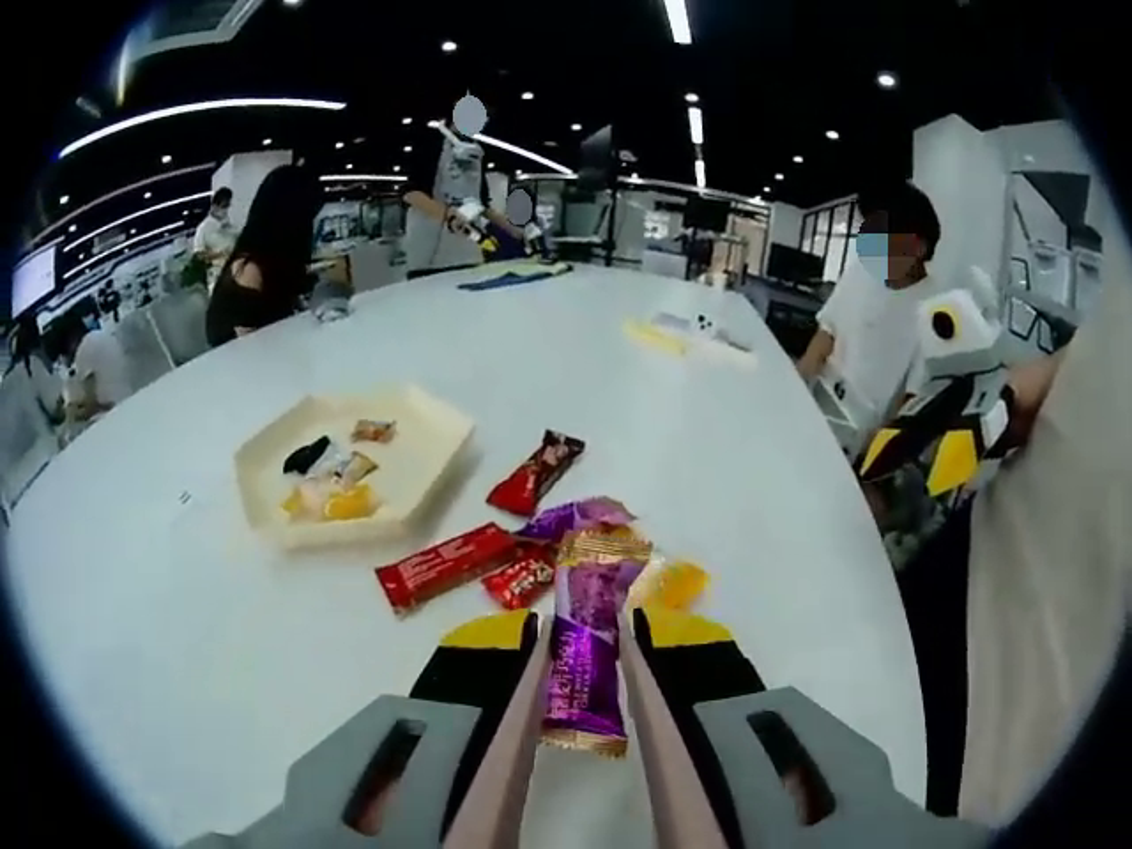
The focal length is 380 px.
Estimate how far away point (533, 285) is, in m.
1.064
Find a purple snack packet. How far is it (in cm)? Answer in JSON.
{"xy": [559, 520], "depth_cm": 22.8}
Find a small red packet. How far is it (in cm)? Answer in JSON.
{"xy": [524, 487], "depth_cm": 26.5}
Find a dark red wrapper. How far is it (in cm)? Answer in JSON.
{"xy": [524, 579], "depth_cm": 19.7}
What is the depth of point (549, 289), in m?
1.023
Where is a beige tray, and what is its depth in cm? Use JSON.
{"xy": [434, 428], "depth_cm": 31.7}
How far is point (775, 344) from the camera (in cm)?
79.1
